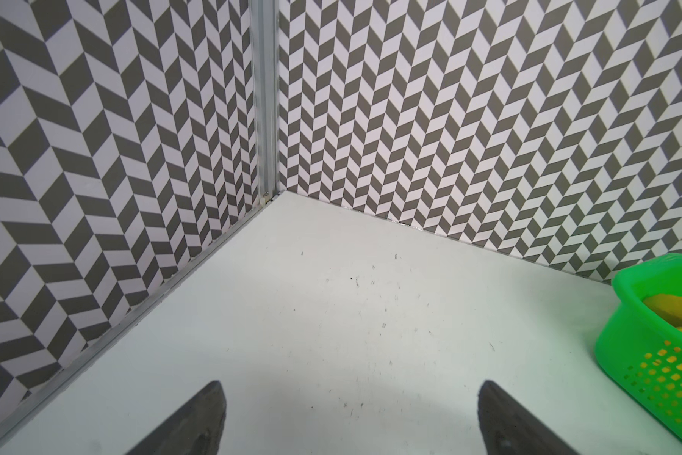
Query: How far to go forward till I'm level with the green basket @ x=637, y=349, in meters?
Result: Roughly 0.129 meters.
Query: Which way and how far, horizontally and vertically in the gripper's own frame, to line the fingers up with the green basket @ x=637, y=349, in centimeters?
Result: Right 31.3 centimeters; down 12.0 centimeters.
